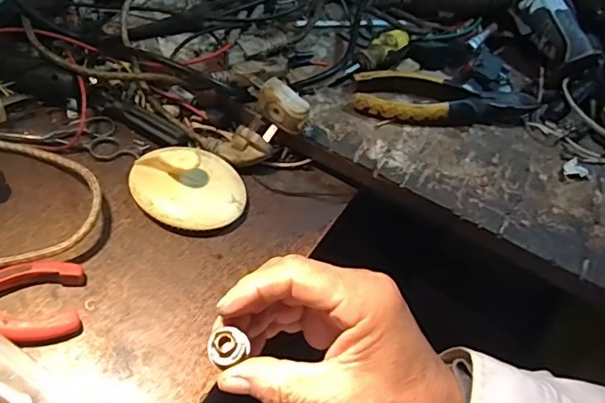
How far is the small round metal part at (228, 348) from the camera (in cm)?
26.4
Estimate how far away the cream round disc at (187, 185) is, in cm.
38.8
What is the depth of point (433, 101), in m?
0.440
